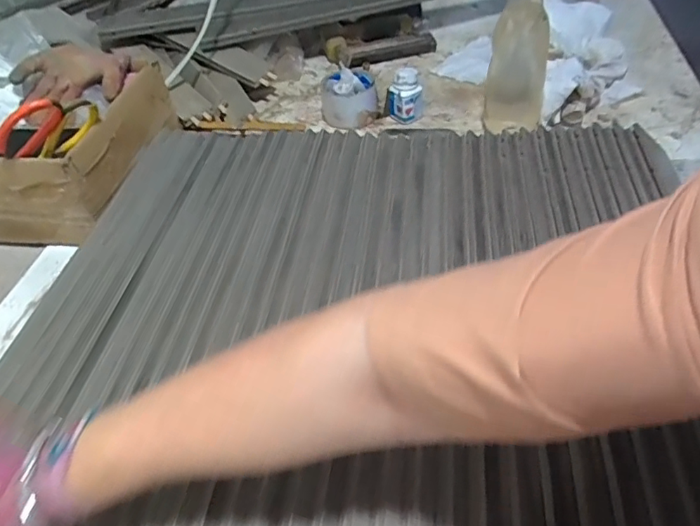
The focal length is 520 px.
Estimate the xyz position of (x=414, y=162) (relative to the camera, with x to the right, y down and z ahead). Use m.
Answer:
(0.076, -0.119, 0.622)

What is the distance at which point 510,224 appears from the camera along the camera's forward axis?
0.525 metres

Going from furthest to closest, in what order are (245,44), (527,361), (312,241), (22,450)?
(245,44)
(312,241)
(22,450)
(527,361)

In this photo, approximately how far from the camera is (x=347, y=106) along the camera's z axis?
0.802m

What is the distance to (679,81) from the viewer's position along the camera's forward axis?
2.477 feet

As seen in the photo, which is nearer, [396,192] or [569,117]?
[396,192]

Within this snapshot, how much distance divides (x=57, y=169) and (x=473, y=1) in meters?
0.765

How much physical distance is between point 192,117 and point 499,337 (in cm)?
72.3

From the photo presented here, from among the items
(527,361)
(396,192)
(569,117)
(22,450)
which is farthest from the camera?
(569,117)

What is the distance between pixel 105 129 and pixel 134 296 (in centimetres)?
24.3

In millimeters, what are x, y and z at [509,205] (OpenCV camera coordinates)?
(169, -61, 553)

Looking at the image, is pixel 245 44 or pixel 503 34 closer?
pixel 503 34

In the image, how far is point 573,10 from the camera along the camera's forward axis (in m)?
0.771

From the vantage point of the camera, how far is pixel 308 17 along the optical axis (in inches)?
37.42

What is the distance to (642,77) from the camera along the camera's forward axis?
2.505 feet

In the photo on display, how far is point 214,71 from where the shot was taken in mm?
910

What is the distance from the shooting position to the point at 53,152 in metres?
0.597

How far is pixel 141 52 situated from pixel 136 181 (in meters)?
0.400

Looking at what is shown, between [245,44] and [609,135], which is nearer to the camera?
[609,135]

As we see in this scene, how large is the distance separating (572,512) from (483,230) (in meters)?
0.278

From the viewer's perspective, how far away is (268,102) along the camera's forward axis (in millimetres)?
919

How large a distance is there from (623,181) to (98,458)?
533mm

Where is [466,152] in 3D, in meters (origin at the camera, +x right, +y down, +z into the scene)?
(0.135, -0.128, 0.608)
